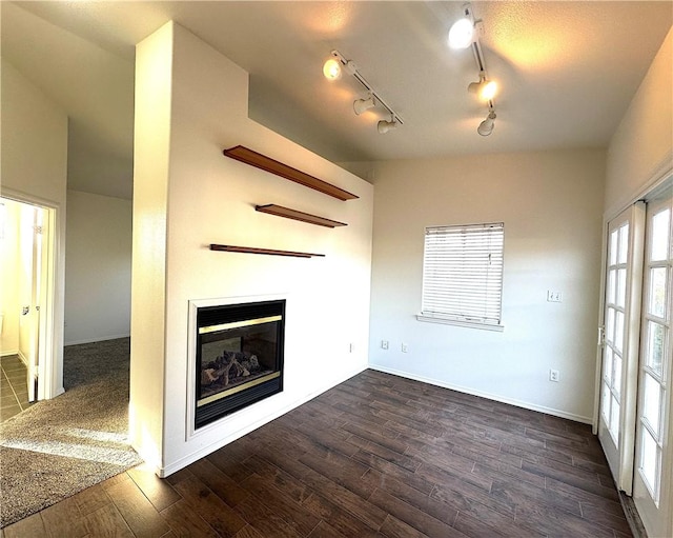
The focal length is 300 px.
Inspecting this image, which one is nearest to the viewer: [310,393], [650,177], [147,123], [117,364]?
[650,177]

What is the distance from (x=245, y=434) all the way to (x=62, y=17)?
10.4ft

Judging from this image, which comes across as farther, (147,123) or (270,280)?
(270,280)

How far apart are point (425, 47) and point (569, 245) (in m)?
2.44

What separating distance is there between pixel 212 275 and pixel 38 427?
1.99m

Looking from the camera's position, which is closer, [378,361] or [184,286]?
[184,286]

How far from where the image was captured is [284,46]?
2021 mm

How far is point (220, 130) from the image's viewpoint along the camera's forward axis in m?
2.19

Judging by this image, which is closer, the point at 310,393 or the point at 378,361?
the point at 310,393

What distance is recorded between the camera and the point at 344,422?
2766 millimetres

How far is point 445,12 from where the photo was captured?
165cm

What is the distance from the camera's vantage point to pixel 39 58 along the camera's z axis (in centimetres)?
221

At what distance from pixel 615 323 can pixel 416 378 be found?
7.05 ft

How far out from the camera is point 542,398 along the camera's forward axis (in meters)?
3.15

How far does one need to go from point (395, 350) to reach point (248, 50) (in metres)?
3.61

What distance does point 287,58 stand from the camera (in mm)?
2137

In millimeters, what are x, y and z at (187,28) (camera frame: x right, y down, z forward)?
(-975, -1571, 1933)

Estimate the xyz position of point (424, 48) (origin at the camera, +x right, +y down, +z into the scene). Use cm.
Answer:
(58, -145, 194)

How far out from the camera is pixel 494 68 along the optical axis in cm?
204

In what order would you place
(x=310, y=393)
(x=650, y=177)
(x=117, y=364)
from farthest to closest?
(x=117, y=364) > (x=310, y=393) > (x=650, y=177)

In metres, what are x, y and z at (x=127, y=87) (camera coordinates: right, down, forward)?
(-1.84, -1.59, 2.60)

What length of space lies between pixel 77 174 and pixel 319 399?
4.87 metres

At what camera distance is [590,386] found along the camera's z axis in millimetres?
2924
